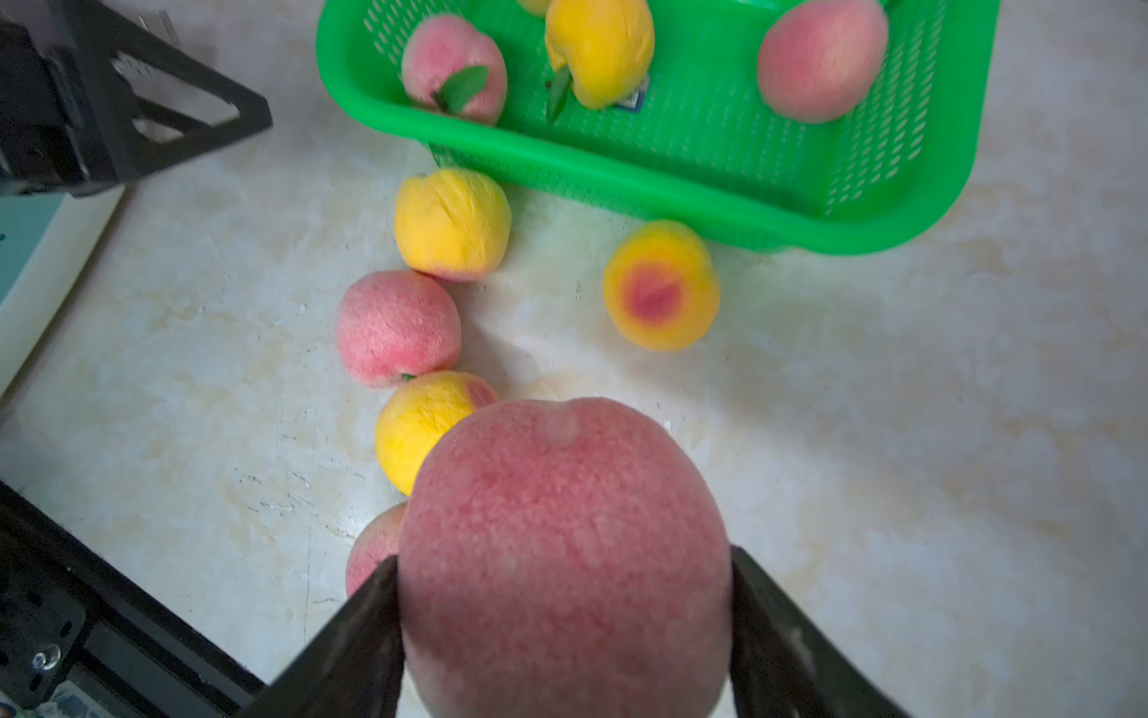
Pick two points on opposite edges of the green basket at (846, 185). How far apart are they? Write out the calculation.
Real span: about 32.9 cm
Opposite edges: (371, 127), (978, 127)
Apparent span = 978 - 371 = 607 px
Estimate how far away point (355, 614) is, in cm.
7.6
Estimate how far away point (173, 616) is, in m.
0.29
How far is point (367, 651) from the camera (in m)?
0.08
